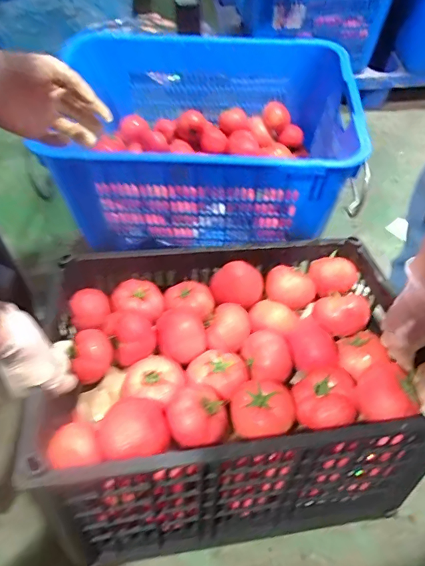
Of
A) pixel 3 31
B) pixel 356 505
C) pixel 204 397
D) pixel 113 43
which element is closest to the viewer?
pixel 204 397

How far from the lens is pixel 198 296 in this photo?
690 millimetres

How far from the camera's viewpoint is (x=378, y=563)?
30.92 inches

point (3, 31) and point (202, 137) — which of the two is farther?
point (3, 31)

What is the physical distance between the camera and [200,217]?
89.9cm

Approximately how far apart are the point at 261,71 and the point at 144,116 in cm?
31.1

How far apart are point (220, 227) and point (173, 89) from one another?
1.257ft

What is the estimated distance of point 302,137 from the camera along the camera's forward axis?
106.2 cm

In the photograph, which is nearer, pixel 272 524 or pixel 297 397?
pixel 297 397

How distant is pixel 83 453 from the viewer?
0.464 meters

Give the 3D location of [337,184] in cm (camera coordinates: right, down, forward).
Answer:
(23.6, -18.7, 80.6)

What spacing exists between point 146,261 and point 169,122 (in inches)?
19.35

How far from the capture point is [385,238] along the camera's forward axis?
3.863 feet

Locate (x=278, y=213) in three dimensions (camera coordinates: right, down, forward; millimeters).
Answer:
(137, -143, 875)

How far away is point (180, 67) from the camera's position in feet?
3.274

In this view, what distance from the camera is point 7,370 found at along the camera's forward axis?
48.3 centimetres

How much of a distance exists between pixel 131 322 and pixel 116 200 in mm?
367

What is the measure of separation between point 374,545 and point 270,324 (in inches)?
20.15

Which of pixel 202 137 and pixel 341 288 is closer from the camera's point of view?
pixel 341 288

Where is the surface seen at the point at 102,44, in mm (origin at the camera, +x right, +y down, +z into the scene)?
(-245, -532, 960)

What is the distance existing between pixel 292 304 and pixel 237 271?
0.105 metres

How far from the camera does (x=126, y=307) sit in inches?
25.69

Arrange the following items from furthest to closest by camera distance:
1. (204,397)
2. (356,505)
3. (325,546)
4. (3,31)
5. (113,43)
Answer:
(3,31), (113,43), (325,546), (356,505), (204,397)
